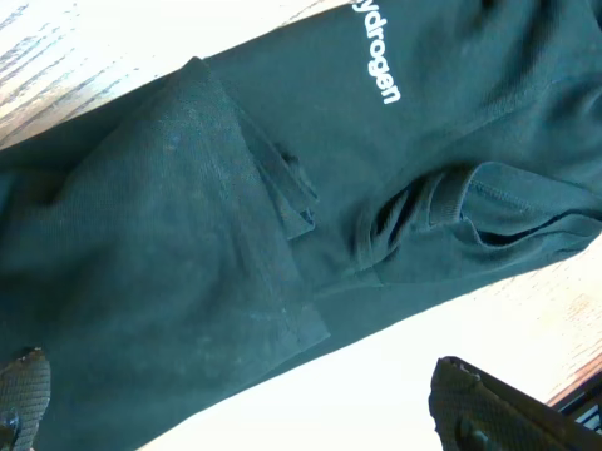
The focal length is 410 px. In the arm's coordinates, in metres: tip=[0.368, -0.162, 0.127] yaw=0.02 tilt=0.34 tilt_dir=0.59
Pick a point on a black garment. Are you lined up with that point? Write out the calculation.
Black garment: pixel (359, 168)
Going straight down, the gripper lands at: (170, 223)
Error right in the image ≈ 0.114 m
Error up in the image ≈ 0.026 m
Image right, in the arm's axes = (cos(yaw), sin(yaw)) = (cos(0.02), sin(0.02)) = (1.000, 0.020)
Image up, in the arm's axes = (-sin(yaw), cos(yaw)) = (-0.020, 1.000)
Move = error right × image right + error up × image up = 0.114 × (1.000, 0.020) + 0.026 × (-0.020, 1.000) = (0.113, 0.028) m
Target = tip + move = (0.368, -0.162) + (0.113, 0.028) = (0.481, -0.134) m
Length of the move = √(0.113² + 0.028²) = 0.116 m
Lined up (within 0.02 m)? 0.116 ≥ 0.02, so no
